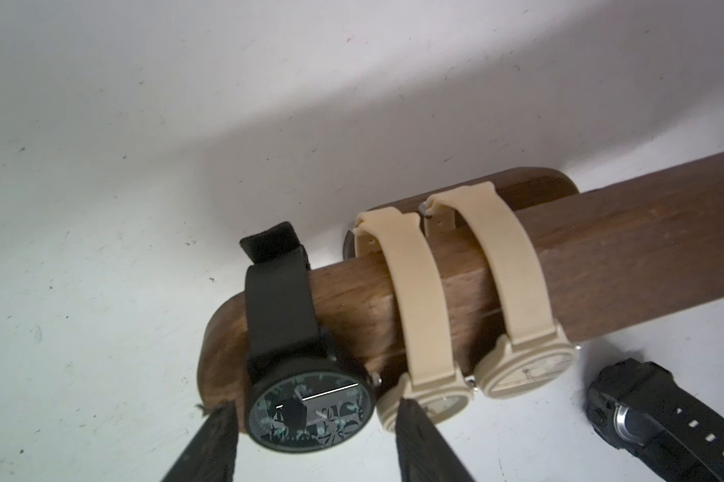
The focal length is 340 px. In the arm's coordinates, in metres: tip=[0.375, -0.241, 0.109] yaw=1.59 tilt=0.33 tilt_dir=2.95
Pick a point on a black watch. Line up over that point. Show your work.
Black watch: at (310, 413)
Spot straight below the gripper: (319, 408)
Offset right in the image ≈ -0.002 m
Offset up in the image ≈ -0.002 m
Image right, in the arm's axes = (cos(yaw), sin(yaw)) = (cos(1.59), sin(1.59)) = (-0.019, 1.000)
Image up, in the arm's axes = (-sin(yaw), cos(yaw)) = (-1.000, -0.019)
Move = offset right × image right + offset up × image up = -0.002 × (-0.019, 1.000) + (-0.002) × (-1.000, -0.019) = (0.002, -0.002) m
Target = tip + move = (0.375, -0.241) + (0.002, -0.002) = (0.377, -0.243) m
Length of the move = √(0.002² + (-0.002)²) = 0.003 m
Lined up before moving (within 0.02 m)? 0.003 < 0.02, so yes
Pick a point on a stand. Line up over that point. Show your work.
Stand: at (629, 251)
Spot straight below the gripper: (319, 408)
Offset right in the image ≈ 0.106 m
Offset up in the image ≈ 0.039 m
Image right, in the arm's axes = (cos(yaw), sin(yaw)) = (cos(1.59), sin(1.59)) = (-0.019, 1.000)
Image up, in the arm's axes = (-sin(yaw), cos(yaw)) = (-1.000, -0.019)
Move = offset right × image right + offset up × image up = 0.106 × (-0.019, 1.000) + 0.039 × (-1.000, -0.019) = (-0.041, 0.105) m
Target = tip + move = (0.375, -0.241) + (-0.041, 0.105) = (0.334, -0.136) m
Length of the move = √((-0.041)² + 0.105²) = 0.113 m
Lined up before moving (within 0.02 m)? 0.113 ≥ 0.02, so no
